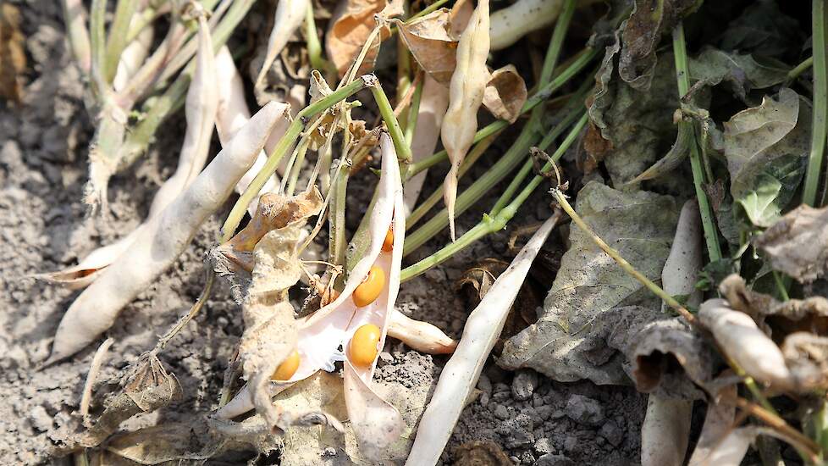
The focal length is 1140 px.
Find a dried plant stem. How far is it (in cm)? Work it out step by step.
Location: (516, 146)
Opposite edges: (406, 254), (587, 49)
Span in the image = sqrt((587 - 406)^2 + (254 - 49)^2) = 273 px
True span ≈ 9.4 cm
Distance from the camera = focal length * true span / span in the image = 1140 * 9.4 / 273 = 39.3 cm
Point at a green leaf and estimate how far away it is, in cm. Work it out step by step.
Location: (598, 288)
Opposite edges: (553, 376), (649, 193)
Span in the image = sqrt((649 - 553)^2 + (376 - 193)^2) = 207 px
True span ≈ 6.6 cm
Distance from the camera = focal length * true span / span in the image = 1140 * 6.6 / 207 = 36.3 cm
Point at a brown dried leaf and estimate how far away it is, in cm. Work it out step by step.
Location: (432, 43)
Opposite edges: (422, 17), (448, 83)
Span in the image = sqrt((448 - 422)^2 + (83 - 17)^2) = 71 px
True span ≈ 2.4 cm
Distance from the camera = focal length * true span / span in the image = 1140 * 2.4 / 71 = 38.5 cm
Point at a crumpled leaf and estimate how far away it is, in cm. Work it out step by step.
Location: (273, 300)
Opposite edges: (256, 408), (291, 198)
Span in the image = sqrt((291 - 256)^2 + (408 - 198)^2) = 213 px
True span ≈ 6.3 cm
Distance from the camera = focal length * true span / span in the image = 1140 * 6.3 / 213 = 33.7 cm
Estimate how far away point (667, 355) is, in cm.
32.3
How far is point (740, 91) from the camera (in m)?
0.371
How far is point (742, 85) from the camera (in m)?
0.371
